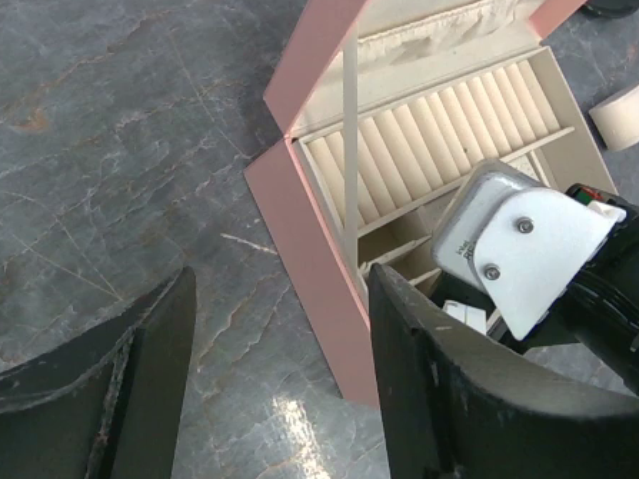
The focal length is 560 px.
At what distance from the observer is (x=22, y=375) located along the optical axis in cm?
7.7

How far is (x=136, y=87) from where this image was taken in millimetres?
358

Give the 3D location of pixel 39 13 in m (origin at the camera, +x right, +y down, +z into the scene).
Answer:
(-0.178, -0.144, 0.337)

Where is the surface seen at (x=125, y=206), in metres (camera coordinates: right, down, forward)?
(-0.123, -0.021, 0.346)

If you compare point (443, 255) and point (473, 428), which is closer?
point (473, 428)

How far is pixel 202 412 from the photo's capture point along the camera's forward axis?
35.0 centimetres

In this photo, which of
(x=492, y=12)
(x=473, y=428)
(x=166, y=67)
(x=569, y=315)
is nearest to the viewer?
(x=473, y=428)

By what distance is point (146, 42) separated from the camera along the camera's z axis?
365 millimetres

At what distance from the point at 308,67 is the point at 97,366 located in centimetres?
21.2

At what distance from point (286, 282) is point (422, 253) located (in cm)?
9.4

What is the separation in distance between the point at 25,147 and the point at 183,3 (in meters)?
0.149

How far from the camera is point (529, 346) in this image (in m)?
0.254

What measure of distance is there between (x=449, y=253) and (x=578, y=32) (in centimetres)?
46.5

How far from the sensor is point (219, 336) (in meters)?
0.361

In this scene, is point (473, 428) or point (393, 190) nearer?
point (473, 428)

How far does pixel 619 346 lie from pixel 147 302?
0.203 m

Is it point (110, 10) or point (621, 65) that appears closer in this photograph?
point (110, 10)

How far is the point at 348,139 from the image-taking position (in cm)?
26.6

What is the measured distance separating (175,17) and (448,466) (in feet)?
1.214

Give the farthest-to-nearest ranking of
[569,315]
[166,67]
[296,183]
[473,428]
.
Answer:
[166,67]
[296,183]
[569,315]
[473,428]

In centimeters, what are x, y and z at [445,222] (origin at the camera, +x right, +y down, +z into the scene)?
(4.6, -0.7, 21.0)

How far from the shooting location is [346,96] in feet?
0.830

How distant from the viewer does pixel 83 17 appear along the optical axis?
1.144ft
